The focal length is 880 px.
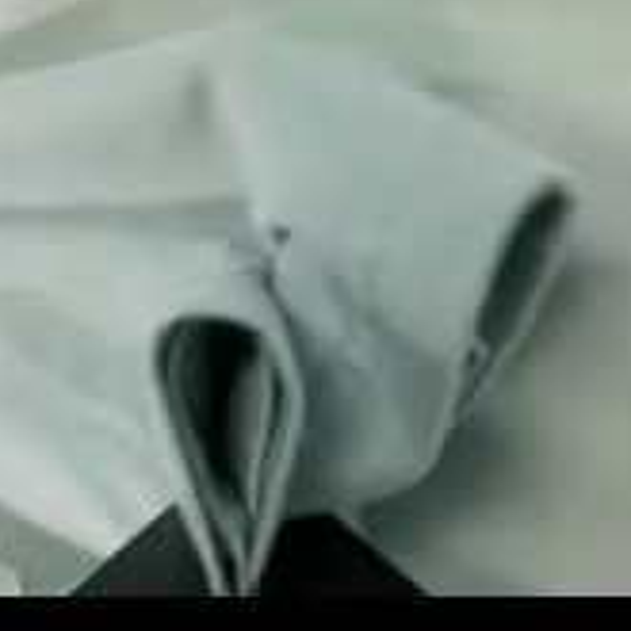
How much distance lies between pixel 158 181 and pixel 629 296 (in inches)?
4.69

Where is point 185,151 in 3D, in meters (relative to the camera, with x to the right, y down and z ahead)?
(-0.032, -0.040, 0.211)

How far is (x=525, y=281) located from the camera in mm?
169

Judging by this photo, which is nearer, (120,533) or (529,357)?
(529,357)

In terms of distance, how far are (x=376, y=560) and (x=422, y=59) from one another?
0.087m

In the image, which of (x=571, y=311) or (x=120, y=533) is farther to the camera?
(x=120, y=533)

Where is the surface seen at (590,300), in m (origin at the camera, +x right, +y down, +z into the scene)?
(0.048, -0.003, 0.161)

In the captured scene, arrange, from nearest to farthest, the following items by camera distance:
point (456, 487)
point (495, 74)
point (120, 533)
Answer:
point (495, 74)
point (456, 487)
point (120, 533)

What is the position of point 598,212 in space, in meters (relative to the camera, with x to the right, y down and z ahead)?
(0.045, -0.017, 0.146)

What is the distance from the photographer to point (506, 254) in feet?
0.554

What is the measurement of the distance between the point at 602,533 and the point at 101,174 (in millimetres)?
149

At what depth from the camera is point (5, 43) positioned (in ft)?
0.751

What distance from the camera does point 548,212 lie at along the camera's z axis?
0.160m

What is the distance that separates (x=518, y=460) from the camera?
0.620 feet

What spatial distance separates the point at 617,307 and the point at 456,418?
0.162 feet

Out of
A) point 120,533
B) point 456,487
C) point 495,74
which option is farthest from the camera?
point 120,533

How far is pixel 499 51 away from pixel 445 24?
0.011 meters

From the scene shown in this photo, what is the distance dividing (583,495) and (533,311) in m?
0.040

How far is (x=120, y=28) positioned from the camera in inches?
7.85

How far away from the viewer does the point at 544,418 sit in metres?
0.180

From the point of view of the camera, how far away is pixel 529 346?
0.176 meters

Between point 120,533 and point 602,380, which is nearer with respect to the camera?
point 602,380

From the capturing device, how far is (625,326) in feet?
0.516
